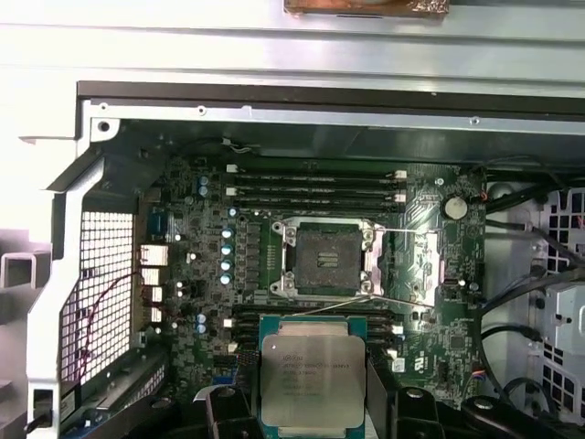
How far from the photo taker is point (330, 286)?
0.337m

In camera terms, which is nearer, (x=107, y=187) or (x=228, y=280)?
(x=107, y=187)

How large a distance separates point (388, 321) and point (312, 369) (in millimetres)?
200

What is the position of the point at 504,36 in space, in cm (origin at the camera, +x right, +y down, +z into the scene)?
(20.8, -18.3, 35.0)

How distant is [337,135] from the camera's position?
24.3cm

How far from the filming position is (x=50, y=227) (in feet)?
0.669

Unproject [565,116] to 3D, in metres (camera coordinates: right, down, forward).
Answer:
(0.142, -0.055, 0.186)

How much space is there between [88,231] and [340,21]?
0.295 metres

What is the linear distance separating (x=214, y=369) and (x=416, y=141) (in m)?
0.266

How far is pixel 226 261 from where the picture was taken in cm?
33.4

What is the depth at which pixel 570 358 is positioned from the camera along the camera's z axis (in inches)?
12.21

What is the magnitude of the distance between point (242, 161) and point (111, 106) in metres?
0.156

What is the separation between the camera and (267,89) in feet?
0.607

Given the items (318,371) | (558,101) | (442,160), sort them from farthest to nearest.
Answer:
(442,160) > (558,101) > (318,371)

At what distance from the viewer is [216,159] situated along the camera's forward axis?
337 millimetres

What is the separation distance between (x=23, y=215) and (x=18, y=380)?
0.527 ft

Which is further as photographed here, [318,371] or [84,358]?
[84,358]

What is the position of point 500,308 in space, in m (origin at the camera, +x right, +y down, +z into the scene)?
(0.205, 0.083, 0.351)

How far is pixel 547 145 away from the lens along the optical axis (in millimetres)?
234

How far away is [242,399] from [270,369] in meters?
0.048

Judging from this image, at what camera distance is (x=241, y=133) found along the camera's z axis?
0.249m

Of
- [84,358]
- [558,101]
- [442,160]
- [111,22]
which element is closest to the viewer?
[558,101]
